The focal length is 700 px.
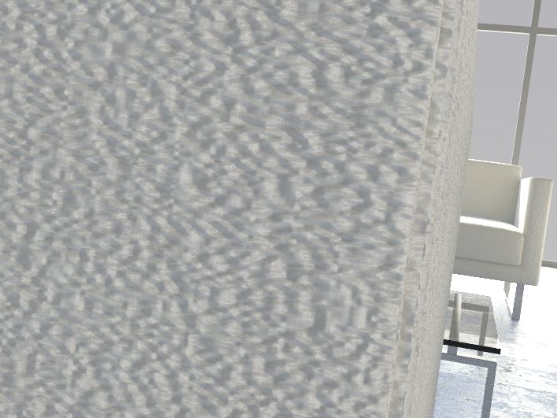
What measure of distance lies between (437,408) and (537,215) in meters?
1.44

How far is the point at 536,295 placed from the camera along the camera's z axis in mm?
3614

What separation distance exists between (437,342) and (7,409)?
0.86 ft

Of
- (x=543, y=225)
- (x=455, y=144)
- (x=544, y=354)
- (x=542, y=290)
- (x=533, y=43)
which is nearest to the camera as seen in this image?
(x=455, y=144)

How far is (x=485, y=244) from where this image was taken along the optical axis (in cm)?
282

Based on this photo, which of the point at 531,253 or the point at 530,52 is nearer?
the point at 531,253

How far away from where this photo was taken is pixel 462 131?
0.31 meters

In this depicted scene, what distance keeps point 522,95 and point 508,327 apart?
299cm

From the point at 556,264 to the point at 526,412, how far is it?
12.5 ft

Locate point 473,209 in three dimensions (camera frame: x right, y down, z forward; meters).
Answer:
(0.96, 0.00, 3.42)

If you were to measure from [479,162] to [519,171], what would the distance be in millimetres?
195

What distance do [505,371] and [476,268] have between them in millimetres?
910

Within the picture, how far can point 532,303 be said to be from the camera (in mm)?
3326

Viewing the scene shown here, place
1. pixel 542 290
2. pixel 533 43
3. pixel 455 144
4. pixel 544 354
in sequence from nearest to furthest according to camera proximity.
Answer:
1. pixel 455 144
2. pixel 544 354
3. pixel 542 290
4. pixel 533 43

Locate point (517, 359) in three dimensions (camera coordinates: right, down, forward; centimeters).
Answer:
(75, 47, 215)

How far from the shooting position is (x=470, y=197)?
342 cm

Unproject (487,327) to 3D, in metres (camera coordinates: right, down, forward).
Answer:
(0.49, 0.28, 1.63)

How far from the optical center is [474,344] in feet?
4.71

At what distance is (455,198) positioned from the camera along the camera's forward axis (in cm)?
36

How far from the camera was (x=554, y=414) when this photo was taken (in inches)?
64.7

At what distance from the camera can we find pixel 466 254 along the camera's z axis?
2.85 metres

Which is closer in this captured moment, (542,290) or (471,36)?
(471,36)

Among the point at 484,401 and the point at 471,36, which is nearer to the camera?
the point at 471,36
